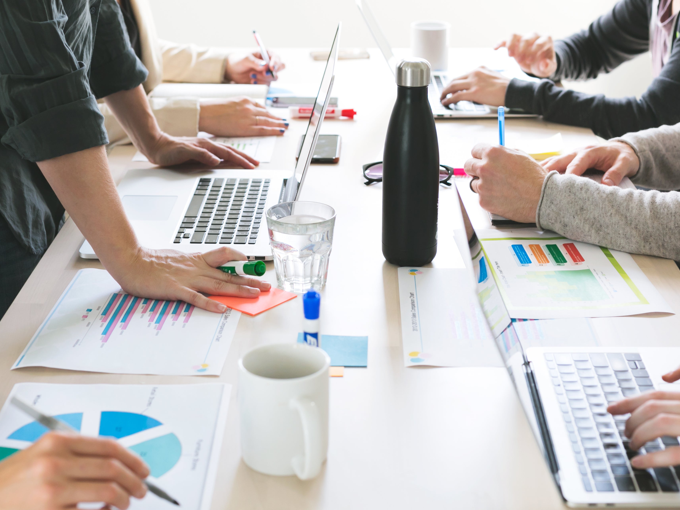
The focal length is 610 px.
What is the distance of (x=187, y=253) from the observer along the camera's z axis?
897 mm

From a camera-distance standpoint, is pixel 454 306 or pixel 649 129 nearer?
pixel 454 306

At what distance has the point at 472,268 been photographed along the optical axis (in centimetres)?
92

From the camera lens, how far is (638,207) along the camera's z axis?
0.93 meters

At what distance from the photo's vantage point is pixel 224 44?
3330mm

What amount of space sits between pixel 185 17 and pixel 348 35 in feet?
2.88

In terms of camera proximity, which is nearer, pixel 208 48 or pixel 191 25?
pixel 208 48

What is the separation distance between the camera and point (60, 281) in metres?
0.89

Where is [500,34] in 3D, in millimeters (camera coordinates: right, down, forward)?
(879, -1202, 3309)

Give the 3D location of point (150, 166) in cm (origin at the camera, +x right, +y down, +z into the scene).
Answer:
(-41, -19, 131)

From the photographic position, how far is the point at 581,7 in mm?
3278

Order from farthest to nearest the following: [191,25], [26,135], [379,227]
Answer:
[191,25]
[379,227]
[26,135]

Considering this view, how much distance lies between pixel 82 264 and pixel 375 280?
45 centimetres

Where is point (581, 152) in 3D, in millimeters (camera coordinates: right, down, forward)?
(456, -193, 1142)

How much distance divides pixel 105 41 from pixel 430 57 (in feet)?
3.33

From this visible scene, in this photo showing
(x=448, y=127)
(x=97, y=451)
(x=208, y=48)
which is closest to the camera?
(x=97, y=451)

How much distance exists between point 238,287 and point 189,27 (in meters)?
2.83

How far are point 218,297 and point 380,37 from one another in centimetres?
89

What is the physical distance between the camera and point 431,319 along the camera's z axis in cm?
80

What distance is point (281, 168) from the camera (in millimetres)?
1293

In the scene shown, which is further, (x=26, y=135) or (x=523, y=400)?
(x=26, y=135)

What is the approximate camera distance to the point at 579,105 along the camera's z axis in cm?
148

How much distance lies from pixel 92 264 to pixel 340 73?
1215mm
